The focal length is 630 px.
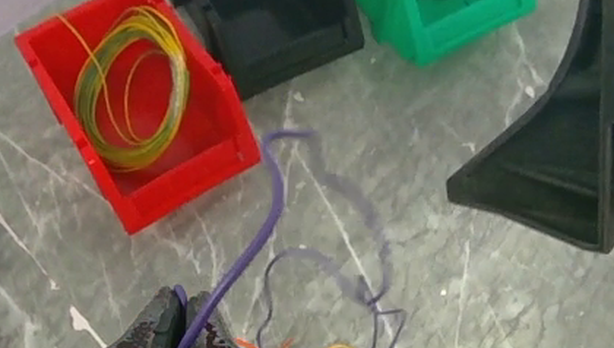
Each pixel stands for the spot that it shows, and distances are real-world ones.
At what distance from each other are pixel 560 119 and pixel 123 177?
1.137ft

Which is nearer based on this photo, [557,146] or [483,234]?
[557,146]

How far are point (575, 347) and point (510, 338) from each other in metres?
0.043

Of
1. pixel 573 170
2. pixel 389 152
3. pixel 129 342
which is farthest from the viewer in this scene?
pixel 389 152

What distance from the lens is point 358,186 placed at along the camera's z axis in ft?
1.704

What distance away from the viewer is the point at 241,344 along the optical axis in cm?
44.9

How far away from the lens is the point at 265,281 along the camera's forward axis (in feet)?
1.555

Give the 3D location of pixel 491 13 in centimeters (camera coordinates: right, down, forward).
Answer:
(15.0, -13.2, 56.4)

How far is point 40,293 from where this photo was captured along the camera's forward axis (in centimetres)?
45.8

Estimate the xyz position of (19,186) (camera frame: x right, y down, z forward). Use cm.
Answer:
(-24.2, 1.0, 50.4)

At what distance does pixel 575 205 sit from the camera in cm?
26.9

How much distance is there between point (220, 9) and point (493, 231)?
0.317m

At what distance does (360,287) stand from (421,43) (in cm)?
20.7

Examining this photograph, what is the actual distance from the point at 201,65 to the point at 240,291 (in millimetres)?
173

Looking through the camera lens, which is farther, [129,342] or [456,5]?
[456,5]

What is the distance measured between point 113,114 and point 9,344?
0.694 feet

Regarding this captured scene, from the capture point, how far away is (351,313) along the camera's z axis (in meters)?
0.465

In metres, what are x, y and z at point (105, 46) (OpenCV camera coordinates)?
(-0.169, -0.108, 0.521)

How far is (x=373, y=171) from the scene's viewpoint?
1.726 ft

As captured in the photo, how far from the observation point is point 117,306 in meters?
0.457

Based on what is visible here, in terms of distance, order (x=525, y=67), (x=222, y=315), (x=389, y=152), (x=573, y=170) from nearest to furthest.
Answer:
(x=573, y=170) < (x=222, y=315) < (x=389, y=152) < (x=525, y=67)

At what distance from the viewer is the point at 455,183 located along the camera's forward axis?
304 mm

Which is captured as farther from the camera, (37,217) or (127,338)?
(37,217)
